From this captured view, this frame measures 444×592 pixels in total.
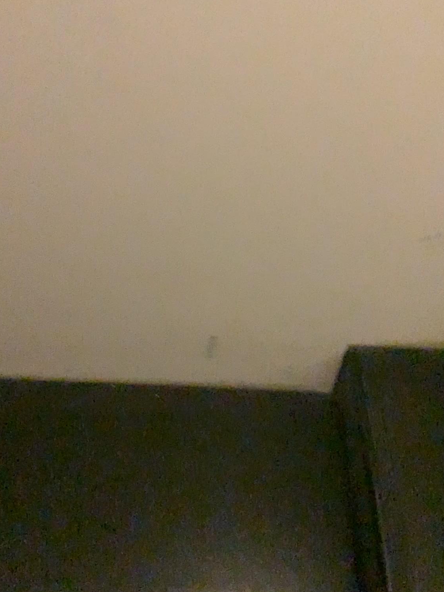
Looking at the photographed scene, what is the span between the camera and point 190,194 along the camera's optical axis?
968 mm

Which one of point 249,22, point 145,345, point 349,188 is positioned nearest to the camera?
point 249,22

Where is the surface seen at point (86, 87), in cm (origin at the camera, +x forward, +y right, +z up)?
(82, -18, 27)

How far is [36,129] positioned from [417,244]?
628 millimetres

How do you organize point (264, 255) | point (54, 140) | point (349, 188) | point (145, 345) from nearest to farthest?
point (54, 140) → point (349, 188) → point (264, 255) → point (145, 345)

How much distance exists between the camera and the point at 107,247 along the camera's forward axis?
1.06 metres

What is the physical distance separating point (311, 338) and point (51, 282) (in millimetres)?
514

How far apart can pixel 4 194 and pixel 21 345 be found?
41 cm

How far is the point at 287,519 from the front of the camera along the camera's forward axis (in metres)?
1.20

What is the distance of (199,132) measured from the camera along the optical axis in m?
0.88

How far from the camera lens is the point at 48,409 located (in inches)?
51.8

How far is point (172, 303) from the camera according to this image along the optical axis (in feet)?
3.84

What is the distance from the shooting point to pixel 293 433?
132cm

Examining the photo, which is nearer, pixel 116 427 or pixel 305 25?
pixel 305 25

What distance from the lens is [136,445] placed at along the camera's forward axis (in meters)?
1.28

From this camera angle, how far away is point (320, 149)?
898mm

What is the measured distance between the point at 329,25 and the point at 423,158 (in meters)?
0.26

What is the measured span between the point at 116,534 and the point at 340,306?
1.95 ft

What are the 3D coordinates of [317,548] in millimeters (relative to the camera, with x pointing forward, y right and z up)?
(1168, 176, -468)

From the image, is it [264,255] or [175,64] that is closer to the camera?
[175,64]

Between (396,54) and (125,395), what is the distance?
34.5 inches

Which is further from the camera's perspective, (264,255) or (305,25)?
(264,255)

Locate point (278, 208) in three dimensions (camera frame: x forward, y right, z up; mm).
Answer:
(989, 90, 138)
